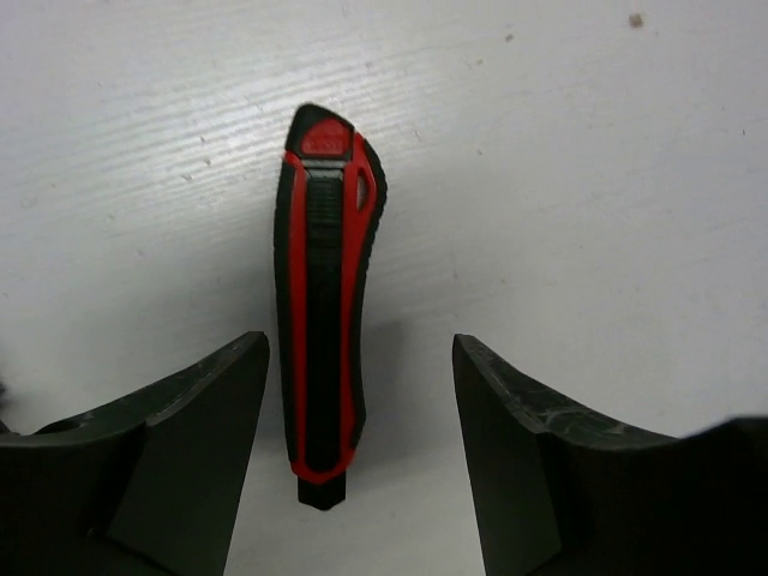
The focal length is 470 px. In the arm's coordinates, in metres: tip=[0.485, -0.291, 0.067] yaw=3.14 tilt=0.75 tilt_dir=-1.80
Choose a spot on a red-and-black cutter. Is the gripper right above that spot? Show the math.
Red-and-black cutter: at (327, 312)
Going straight down, the gripper lands at: (345, 324)
Error right in the picture ≈ -0.007 m
Error up in the picture ≈ 0.005 m
Picture right, in the arm's axes = (cos(yaw), sin(yaw)) = (cos(3.14), sin(3.14)) = (-1.000, 0.002)
Picture up, in the arm's axes = (-sin(yaw), cos(yaw)) = (-0.002, -1.000)
Move = error right · picture right + error up · picture up = -0.007 · (-1.000, 0.002) + 0.005 · (-0.002, -1.000) = (0.007, -0.005) m
Target = tip + move = (0.485, -0.291) + (0.007, -0.005) = (0.492, -0.296) m
Length of the move = √(0.007² + (-0.005)²) = 0.009 m
Lined up (within 0.02 m)? 0.009 < 0.02, so yes
